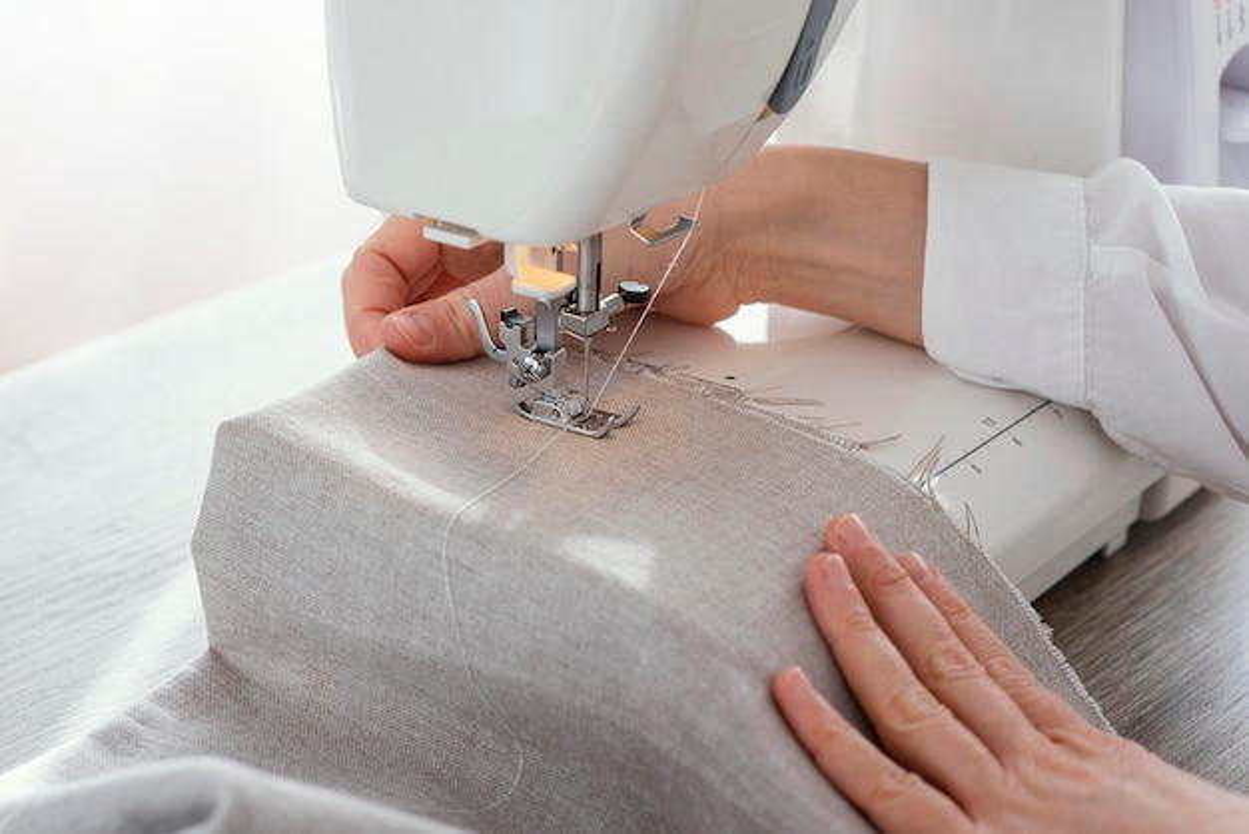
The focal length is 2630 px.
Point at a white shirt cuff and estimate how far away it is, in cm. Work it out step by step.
Location: (1006, 278)
Edges: (984, 164), (1028, 390)
Span in the image = sqrt((1028 - 984)**2 + (390 - 164)**2) = 230 px
Real span ~ 9.5 cm
Depth = focal length * real span / span in the image = 2630 * 9.5 / 230 = 108.6 cm
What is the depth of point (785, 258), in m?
1.130
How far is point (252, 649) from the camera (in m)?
0.974
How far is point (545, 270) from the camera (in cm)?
94.9
